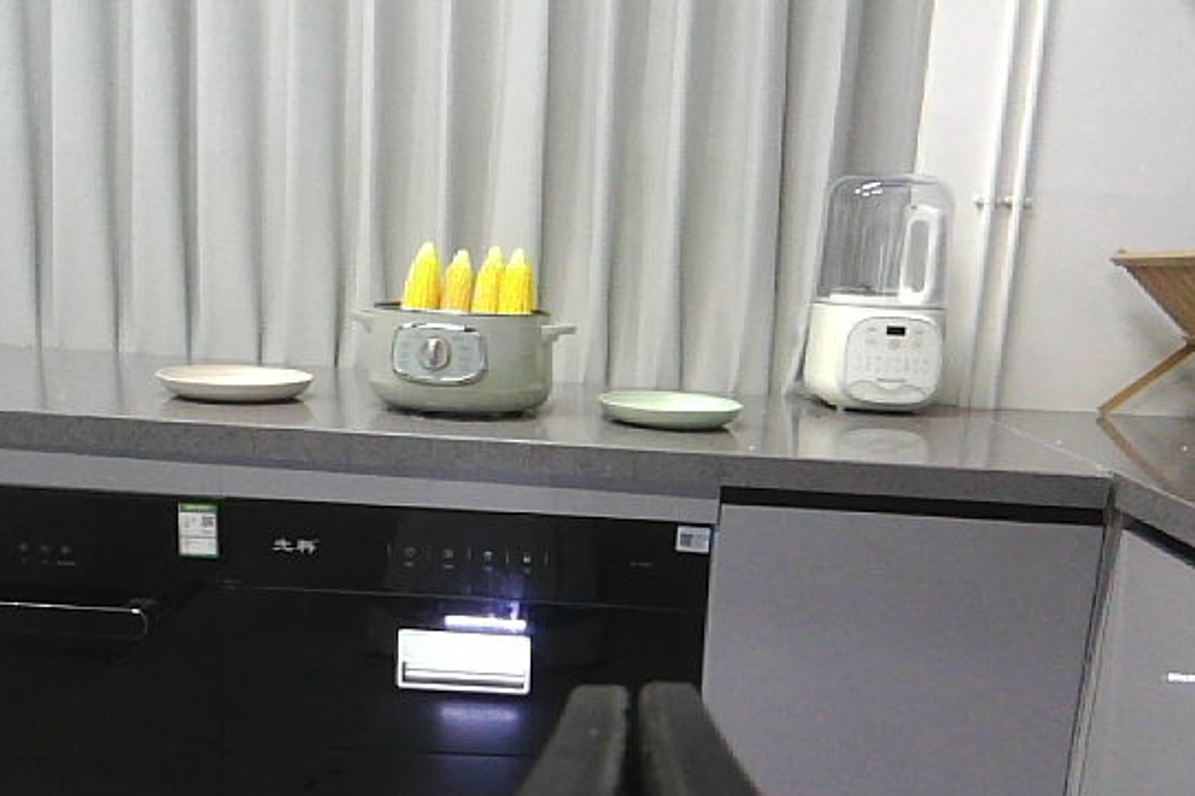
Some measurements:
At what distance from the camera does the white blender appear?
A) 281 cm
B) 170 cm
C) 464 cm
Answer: B) 170 cm
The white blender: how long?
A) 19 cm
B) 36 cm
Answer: B) 36 cm
